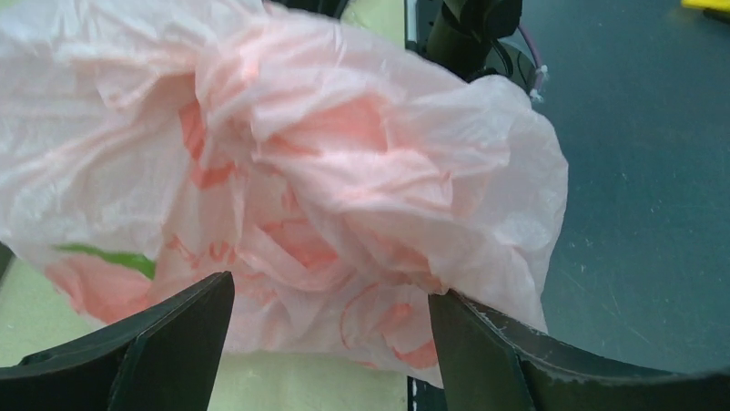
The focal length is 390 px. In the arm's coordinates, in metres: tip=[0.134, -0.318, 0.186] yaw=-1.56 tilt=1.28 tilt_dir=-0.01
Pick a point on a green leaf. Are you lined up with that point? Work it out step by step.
Green leaf: at (133, 261)
Spot straight below the gripper: (329, 283)
Gap right in the image ≈ -0.079 m
Gap up in the image ≈ 0.011 m
Image right, in the arm's axes = (cos(yaw), sin(yaw)) = (cos(-1.56), sin(-1.56)) = (0.011, -1.000)
Image up, in the arm's axes = (-sin(yaw), cos(yaw)) = (1.000, 0.011)
Move = gap right × image right + gap up × image up = -0.079 × (0.011, -1.000) + 0.011 × (1.000, 0.011) = (0.010, 0.079) m
Goal = tip + move = (0.134, -0.318) + (0.010, 0.079) = (0.144, -0.239) m
Distance to move = √(0.010² + 0.079²) = 0.080 m
Lined up (within 0.02 m)? 0.080 ≥ 0.02, so no
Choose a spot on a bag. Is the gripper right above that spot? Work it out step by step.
Bag: at (278, 148)
Spot straight below the gripper: (329, 283)
Gap right in the image ≈ -0.017 m
Gap up in the image ≈ 0.024 m
Image right, in the arm's axes = (cos(yaw), sin(yaw)) = (cos(-1.56), sin(-1.56)) = (0.011, -1.000)
Image up, in the arm's axes = (-sin(yaw), cos(yaw)) = (1.000, 0.011)
Move = gap right × image right + gap up × image up = -0.017 × (0.011, -1.000) + 0.024 × (1.000, 0.011) = (0.024, 0.017) m
Goal = tip + move = (0.134, -0.318) + (0.024, 0.017) = (0.158, -0.301) m
Distance to move = √(0.024² + 0.017²) = 0.029 m
Lined up (within 0.02 m)? 0.029 ≥ 0.02, so no
